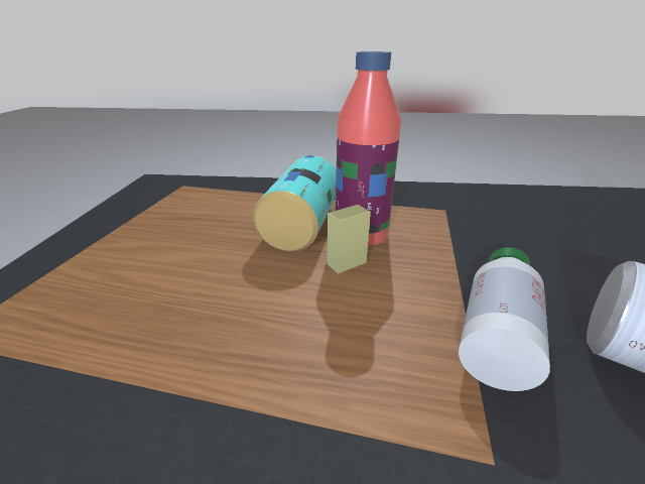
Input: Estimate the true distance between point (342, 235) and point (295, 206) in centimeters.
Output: 5.3 cm
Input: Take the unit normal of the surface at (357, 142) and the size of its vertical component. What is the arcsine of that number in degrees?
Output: 1 degree
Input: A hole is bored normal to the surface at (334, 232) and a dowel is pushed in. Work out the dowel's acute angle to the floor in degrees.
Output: 0 degrees
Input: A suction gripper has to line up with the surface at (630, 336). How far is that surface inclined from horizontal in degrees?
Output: 81 degrees
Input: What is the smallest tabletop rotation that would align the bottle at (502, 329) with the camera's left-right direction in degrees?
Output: 63 degrees
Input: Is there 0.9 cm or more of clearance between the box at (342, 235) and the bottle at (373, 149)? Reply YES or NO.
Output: YES
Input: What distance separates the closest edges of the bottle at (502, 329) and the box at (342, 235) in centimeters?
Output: 9.5 cm
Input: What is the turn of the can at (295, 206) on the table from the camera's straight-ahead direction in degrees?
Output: 13 degrees
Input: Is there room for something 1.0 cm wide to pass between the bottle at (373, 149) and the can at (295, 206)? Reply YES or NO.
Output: NO
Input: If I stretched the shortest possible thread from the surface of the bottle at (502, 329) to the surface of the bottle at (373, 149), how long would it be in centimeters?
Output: 10.4 cm
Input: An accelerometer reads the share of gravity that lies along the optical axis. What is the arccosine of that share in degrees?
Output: 59 degrees
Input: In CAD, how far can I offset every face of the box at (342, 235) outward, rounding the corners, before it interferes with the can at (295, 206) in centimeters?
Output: 1.8 cm
